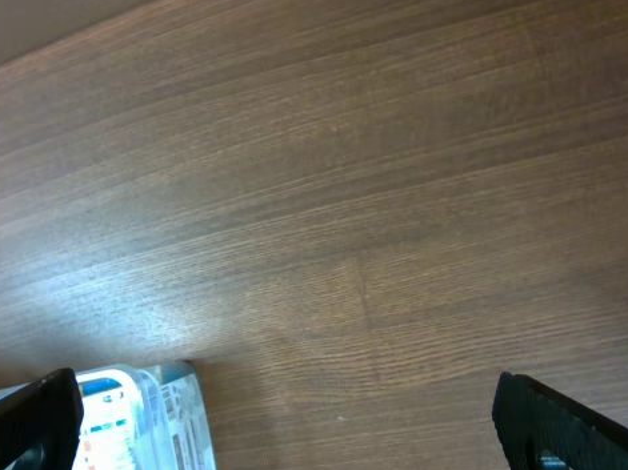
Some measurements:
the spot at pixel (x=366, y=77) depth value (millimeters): 349
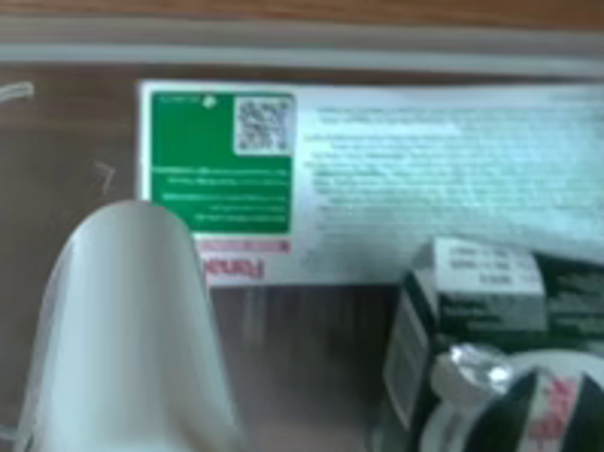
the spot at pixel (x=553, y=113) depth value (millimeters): 246
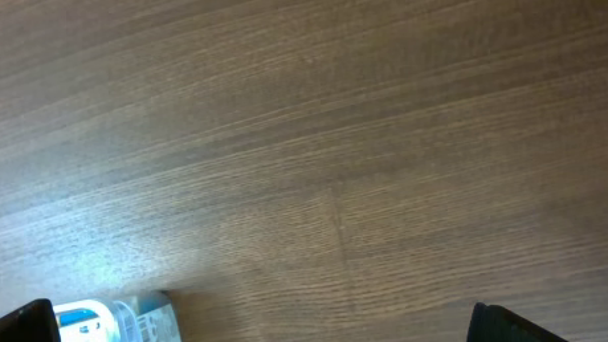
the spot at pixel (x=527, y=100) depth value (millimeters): 319
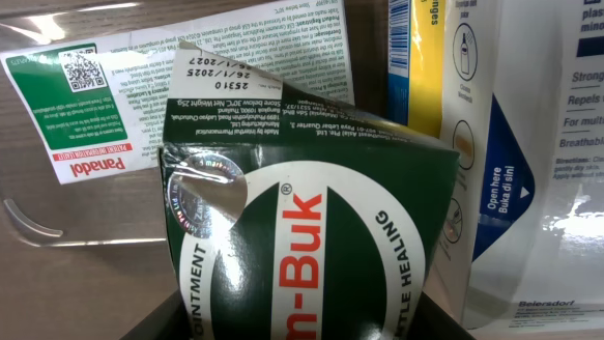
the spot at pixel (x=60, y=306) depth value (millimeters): 192
